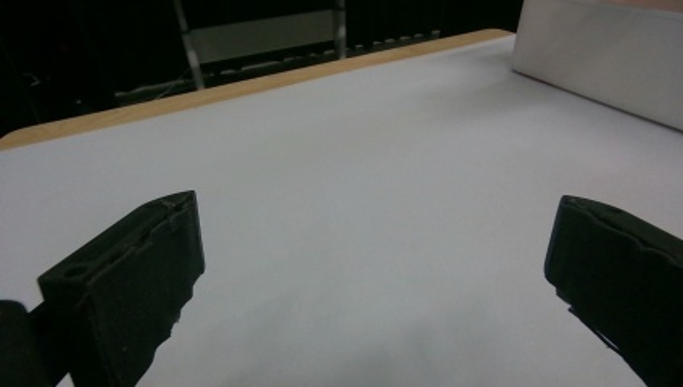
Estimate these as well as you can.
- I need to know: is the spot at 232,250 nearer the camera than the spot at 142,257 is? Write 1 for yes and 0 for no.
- 0
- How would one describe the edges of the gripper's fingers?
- The lower edges of the gripper's fingers appear jagged and uneven.
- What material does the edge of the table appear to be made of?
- Light-coloured wood
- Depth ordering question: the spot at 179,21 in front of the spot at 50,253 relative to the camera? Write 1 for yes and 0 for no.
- 0
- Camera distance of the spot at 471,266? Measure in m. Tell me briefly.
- It's about 0.212 meters away.
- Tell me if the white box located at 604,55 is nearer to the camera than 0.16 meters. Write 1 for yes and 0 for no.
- 0
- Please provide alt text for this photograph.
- Two dark gripper fingers are held open above a largely empty white tabletop, with a white box-like object at the upper right.
